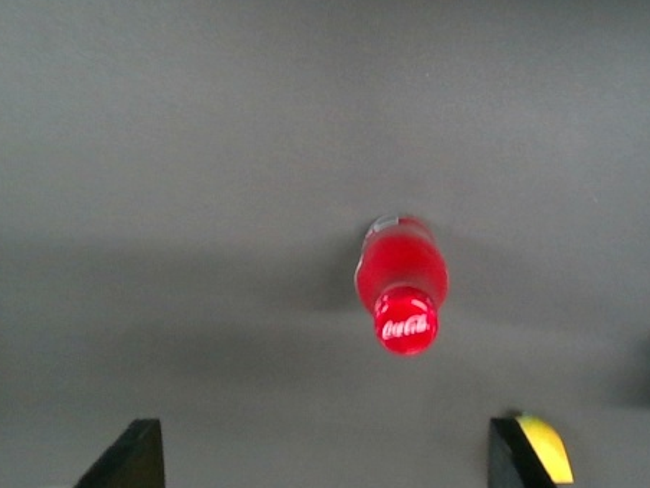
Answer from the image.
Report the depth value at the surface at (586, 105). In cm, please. Around 37.3 cm
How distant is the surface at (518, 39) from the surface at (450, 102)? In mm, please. Around 62 mm
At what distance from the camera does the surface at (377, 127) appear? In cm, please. Around 38.9 cm
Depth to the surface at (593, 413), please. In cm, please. Around 41.5 cm
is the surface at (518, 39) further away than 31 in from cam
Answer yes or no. No
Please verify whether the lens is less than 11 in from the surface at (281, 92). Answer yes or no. No
